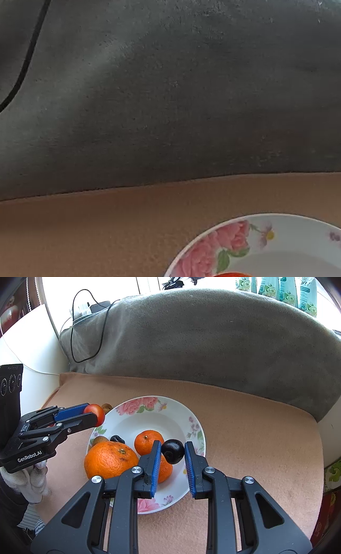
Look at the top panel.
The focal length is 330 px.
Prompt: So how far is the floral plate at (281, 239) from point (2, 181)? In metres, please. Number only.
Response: 0.204

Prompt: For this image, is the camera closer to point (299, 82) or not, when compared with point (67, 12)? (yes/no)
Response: No.

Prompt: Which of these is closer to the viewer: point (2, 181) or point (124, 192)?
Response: point (2, 181)

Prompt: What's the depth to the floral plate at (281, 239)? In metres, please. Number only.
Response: 0.210

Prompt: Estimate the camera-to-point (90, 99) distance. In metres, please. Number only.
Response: 0.199

